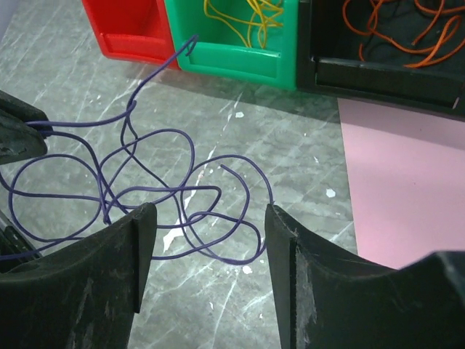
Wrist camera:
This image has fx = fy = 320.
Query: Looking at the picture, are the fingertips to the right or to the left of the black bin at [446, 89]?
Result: left
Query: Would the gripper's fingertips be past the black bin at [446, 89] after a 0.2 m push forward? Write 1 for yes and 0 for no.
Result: 1
